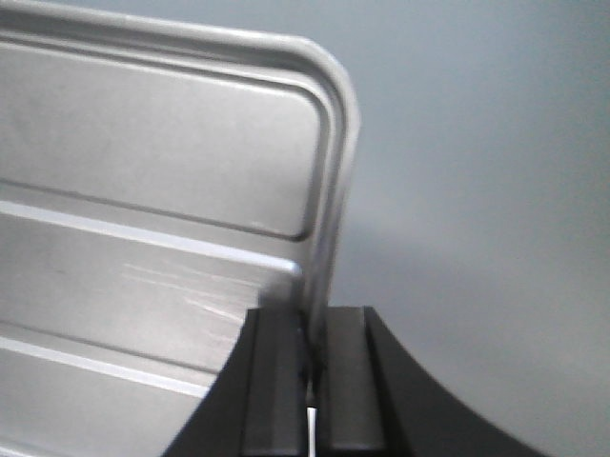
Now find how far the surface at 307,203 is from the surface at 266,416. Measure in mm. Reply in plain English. The distance of the surface at 266,416 from the surface at 307,203 is about 51mm.
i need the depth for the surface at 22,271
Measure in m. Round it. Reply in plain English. The estimated depth of the surface at 22,271 from the camera is 0.13m.
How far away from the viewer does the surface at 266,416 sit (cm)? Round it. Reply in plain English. The camera is separated from the surface at 266,416 by 7cm.
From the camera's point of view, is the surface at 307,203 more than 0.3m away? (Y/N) N
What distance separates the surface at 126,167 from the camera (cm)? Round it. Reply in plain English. In camera coordinates, the surface at 126,167 has a depth of 12cm.
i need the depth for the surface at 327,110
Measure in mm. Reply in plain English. From where the picture was taken, the surface at 327,110 is about 105mm away.
